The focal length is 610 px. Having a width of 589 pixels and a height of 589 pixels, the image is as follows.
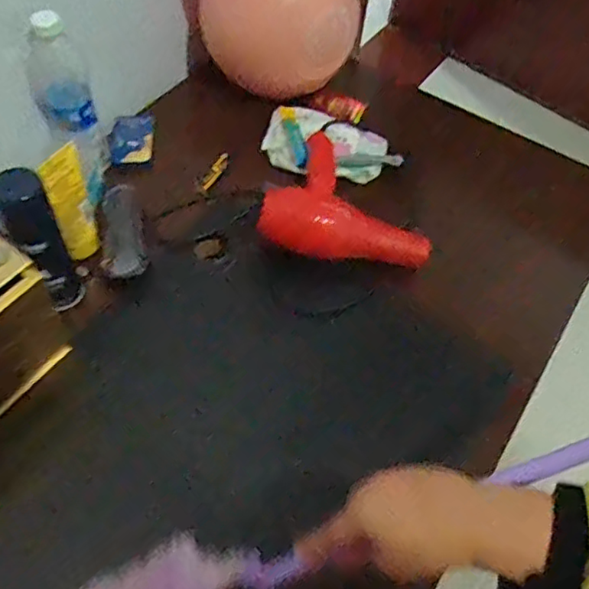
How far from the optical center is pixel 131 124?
3.030ft

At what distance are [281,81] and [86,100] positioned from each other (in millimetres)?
305

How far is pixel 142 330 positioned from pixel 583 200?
73.5 cm

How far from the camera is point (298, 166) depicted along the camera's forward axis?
0.895m

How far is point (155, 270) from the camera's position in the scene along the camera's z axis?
0.801 meters

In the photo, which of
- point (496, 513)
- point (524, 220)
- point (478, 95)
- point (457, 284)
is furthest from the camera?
point (478, 95)

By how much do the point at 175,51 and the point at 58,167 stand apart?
423mm

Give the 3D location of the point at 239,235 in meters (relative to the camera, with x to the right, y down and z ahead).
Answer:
(-0.073, -0.078, 0.815)

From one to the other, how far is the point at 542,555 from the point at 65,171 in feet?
1.974

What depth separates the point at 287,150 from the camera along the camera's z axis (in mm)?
880

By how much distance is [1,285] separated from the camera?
57.0 cm

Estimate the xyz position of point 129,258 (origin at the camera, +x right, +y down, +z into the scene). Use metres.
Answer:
(-0.214, -0.046, 0.791)

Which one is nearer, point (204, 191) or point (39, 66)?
point (39, 66)

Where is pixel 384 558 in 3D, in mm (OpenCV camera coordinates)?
(62, 183, 422)

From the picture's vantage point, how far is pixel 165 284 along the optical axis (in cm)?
80.8

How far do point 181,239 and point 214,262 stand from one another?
0.054 metres

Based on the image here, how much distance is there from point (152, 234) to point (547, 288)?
0.778m

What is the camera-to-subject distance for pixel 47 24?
71.1cm

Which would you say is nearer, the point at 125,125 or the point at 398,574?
the point at 398,574

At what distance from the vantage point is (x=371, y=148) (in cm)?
89.9

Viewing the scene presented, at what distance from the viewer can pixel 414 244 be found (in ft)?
2.625

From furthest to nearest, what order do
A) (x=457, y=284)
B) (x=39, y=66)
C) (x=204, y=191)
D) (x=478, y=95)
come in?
1. (x=478, y=95)
2. (x=457, y=284)
3. (x=204, y=191)
4. (x=39, y=66)
